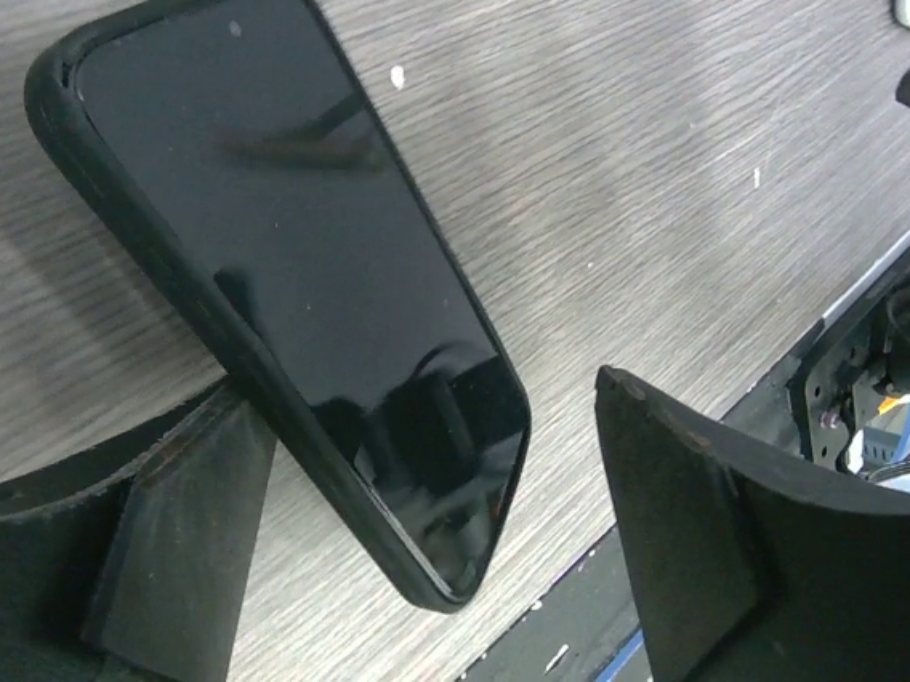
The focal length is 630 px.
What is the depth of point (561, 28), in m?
0.200
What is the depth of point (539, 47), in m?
0.196
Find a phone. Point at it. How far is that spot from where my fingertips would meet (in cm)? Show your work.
Where the fingertips would meet: at (437, 378), depth: about 14.9 cm
Phone: at (205, 114), depth: about 11.9 cm
Ahead = object depth - fingertip depth = 11.9 - 14.9 = -3.0 cm
Right of the fingertips: about -4.3 cm
Down from the fingertips: about -5.4 cm
Total distance = sqrt(ahead^2 + right^2 + down^2) = sqrt((-3.0)^2 + (-4.3)^2 + (-5.4)^2) = 7.5 cm
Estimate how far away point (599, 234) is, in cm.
22.4
